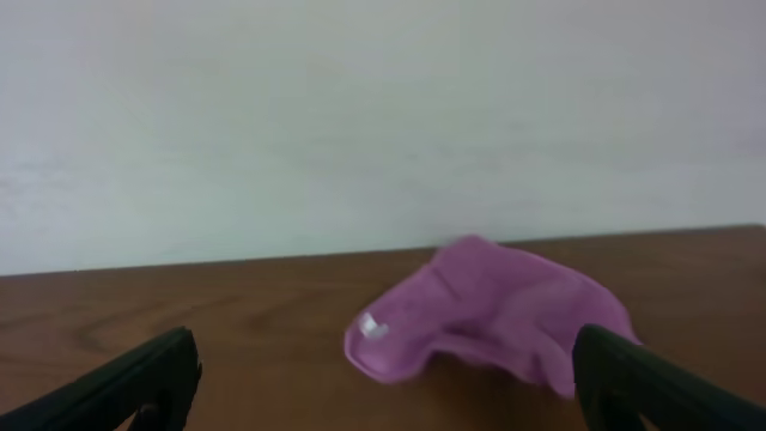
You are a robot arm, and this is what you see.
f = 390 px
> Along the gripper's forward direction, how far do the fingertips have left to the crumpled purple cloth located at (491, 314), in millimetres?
About 252 mm
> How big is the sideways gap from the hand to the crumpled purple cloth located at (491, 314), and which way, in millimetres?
114 mm to the right
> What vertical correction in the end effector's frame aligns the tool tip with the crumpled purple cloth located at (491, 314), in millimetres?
191 mm down
